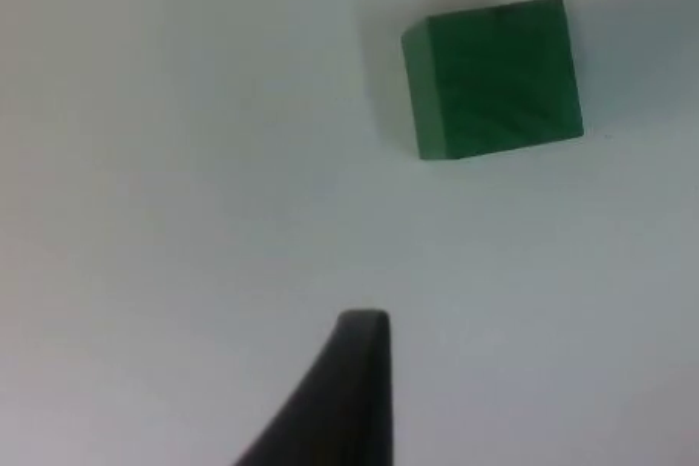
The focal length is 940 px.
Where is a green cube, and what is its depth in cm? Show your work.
Pixel: (495, 77)
Endpoints: (480, 9), (502, 151)
Span in pixels = sqrt((502 - 480)^2 + (151 - 9)^2) = 144 px
True span: about 4.8 cm
Distance = focal length * true span / span in pixels = 940 * 4.8 / 144 = 31.3 cm
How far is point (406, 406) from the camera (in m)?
0.351
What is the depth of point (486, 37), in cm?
31.3
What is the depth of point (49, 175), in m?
0.333
